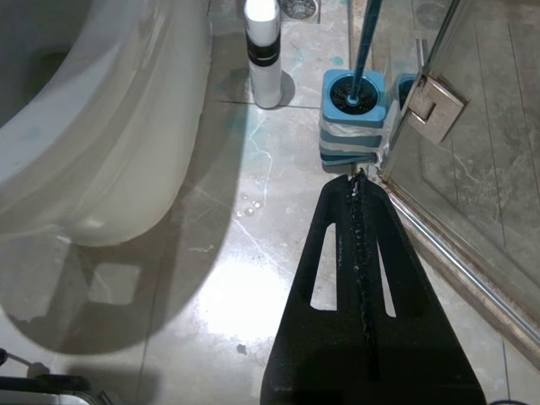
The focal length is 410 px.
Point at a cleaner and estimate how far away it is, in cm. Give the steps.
Position in the image: (262, 42)
Opposite edges: (246, 45), (280, 44)
Apparent size = √((280 − 246)² + (45 − 44)²) = 34 px
Real size ≈ 5.6 cm
Distance from the camera = focal length × real size / apparent size = 410 × 5.6 / 34 = 67.5 cm
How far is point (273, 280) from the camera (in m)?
0.70
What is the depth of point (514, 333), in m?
0.66
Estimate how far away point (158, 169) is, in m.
0.65
